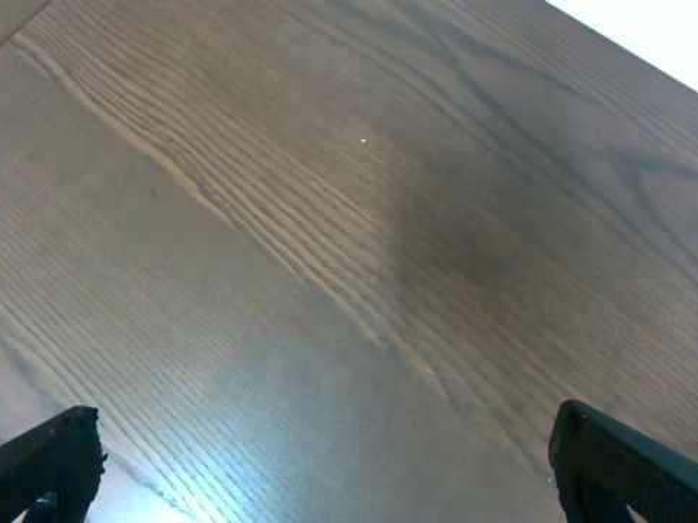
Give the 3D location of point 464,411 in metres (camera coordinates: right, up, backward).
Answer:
(0.086, -0.113, -0.360)

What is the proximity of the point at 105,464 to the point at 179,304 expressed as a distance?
12.9 cm

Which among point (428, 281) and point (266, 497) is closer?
point (266, 497)

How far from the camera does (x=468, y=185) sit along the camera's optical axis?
0.407m

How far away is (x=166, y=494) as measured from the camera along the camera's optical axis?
332 mm

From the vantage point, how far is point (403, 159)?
410 millimetres

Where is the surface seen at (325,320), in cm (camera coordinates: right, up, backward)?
(-1.9, -4.6, -37.1)

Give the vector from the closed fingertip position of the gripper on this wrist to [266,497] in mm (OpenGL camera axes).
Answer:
(-52, -137, -241)

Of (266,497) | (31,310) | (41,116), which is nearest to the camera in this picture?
(266,497)

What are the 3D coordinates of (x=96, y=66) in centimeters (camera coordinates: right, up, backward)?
(-23.2, 18.0, -41.6)

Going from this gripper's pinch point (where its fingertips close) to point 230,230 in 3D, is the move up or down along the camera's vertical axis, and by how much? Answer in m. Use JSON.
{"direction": "up", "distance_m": 0.060}

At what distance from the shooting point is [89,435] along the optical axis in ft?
0.291

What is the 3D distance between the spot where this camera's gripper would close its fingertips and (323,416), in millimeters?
271

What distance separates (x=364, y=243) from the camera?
0.388 metres

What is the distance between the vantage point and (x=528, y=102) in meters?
0.430

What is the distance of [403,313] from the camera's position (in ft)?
1.233

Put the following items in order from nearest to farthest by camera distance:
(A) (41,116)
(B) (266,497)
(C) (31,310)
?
(B) (266,497)
(C) (31,310)
(A) (41,116)

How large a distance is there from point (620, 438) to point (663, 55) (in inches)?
19.24

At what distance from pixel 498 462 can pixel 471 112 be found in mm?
288

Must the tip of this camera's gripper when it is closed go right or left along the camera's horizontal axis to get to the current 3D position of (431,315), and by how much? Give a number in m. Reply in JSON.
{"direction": "right", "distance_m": 0.072}

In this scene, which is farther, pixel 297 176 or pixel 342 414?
pixel 297 176

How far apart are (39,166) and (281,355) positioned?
0.874 ft

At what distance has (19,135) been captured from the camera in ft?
1.293

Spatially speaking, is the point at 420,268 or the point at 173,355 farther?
the point at 420,268

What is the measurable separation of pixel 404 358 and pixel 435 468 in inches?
3.22

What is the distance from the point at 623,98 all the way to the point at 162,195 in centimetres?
41.4

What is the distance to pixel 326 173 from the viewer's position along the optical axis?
0.402m
